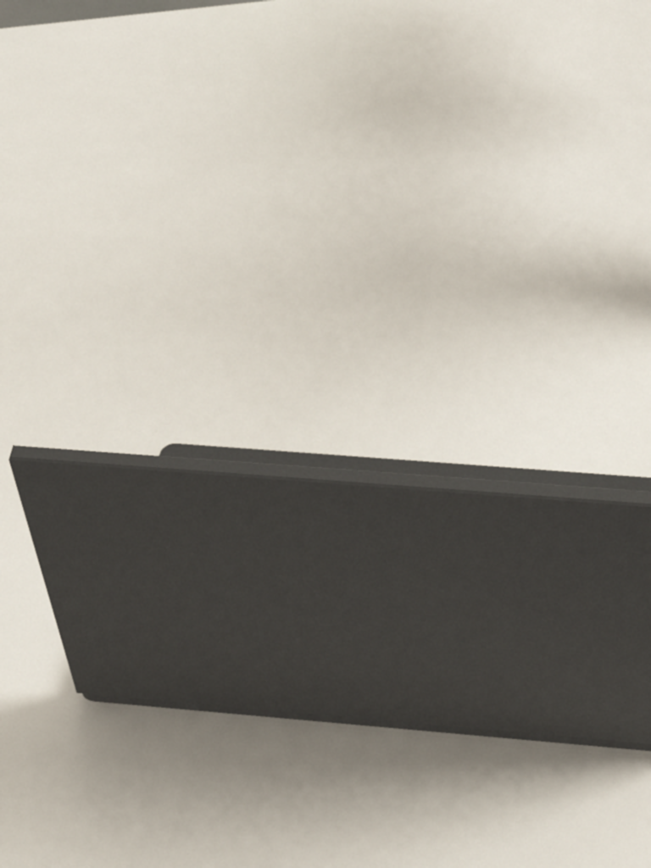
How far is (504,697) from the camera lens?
901mm

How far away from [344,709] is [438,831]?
8.1 centimetres

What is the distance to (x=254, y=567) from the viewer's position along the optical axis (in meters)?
0.843

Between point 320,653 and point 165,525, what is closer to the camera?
point 165,525

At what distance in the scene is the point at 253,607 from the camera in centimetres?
86.9

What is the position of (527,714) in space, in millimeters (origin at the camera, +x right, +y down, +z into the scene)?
(98, 136, 911)

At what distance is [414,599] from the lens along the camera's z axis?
84.7 cm

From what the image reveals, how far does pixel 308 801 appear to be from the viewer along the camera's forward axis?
35.46 inches

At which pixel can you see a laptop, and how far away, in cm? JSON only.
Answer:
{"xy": [350, 588], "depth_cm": 84.6}

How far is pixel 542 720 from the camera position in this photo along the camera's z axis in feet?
2.998

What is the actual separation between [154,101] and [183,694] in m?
0.701

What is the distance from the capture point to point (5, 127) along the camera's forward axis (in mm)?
1479

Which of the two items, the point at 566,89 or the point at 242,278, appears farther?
the point at 566,89

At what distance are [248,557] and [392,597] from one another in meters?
0.067

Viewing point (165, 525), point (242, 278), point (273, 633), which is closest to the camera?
point (165, 525)

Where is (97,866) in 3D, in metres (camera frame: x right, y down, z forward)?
(-0.105, 0.200, 0.870)

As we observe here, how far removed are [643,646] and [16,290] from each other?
59.0cm

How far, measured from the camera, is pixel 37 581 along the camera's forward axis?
1.035 m
